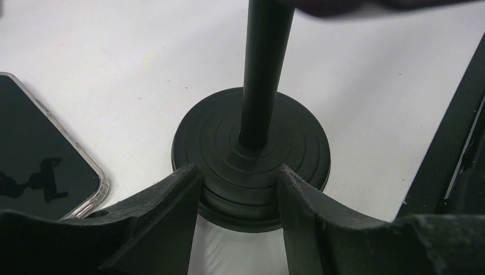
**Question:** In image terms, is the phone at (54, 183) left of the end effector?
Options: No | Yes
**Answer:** Yes

